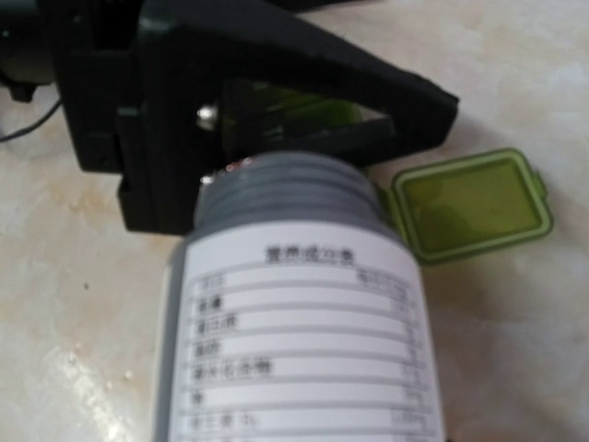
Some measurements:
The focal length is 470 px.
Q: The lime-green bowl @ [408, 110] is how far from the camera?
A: There isn't a lime-green bowl in this view.
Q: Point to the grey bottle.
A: [294, 305]
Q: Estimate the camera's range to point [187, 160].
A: 0.103 meters.
